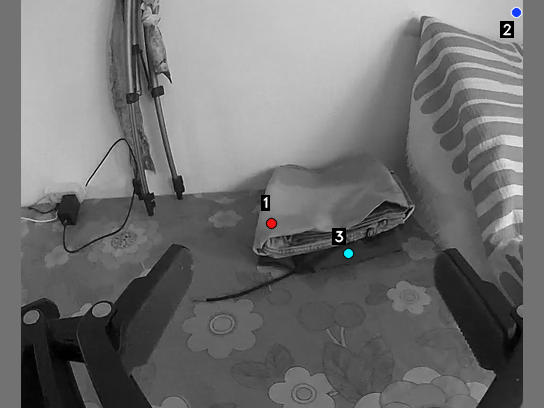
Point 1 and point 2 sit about 90 cm from each other.
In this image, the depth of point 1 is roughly 45 cm.
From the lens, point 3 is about 43 cm away.
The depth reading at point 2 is 47 cm.
